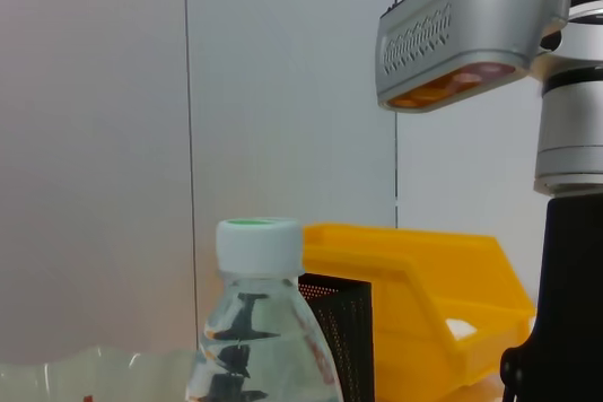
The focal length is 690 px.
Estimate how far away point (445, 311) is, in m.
0.62
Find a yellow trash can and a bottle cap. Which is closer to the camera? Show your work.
Yellow trash can: pixel (438, 282), depth ≈ 63.4 cm
Bottle cap: pixel (255, 246), depth ≈ 23.6 cm
Compare the depths: 23.6 < 63.4
Answer: bottle cap
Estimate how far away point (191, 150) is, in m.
0.66
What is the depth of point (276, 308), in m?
0.24
